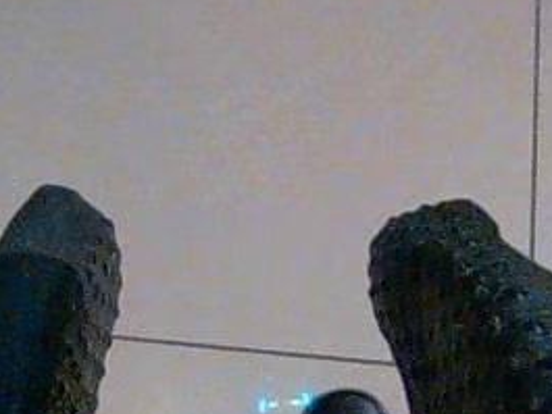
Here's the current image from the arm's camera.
1. What's the as-the-crow-flies distance from the point at (117, 150) to the point at (76, 304) in inches? Roughly is fine. Number only.
24
2. Give me the range from the camera to the point at (98, 42). (in inches) Roughly is fine. Number only.
27
3. depth from camera for the point at (63, 140)
(in inches) Roughly is fine. Number only.
27
4. what's the real distance the point at (207, 48) to the point at (342, 163)
(in inches) Roughly is fine. Number only.
6
5. Report the depth value at the point at (76, 304). (in inches) Roughly is fine. Number only.
3
6. 53 inches: is the point at (117, 150) farther than that from the camera?
no
7. Check whether the point at (207, 48) lies at a greater depth than the point at (534, 348).
yes
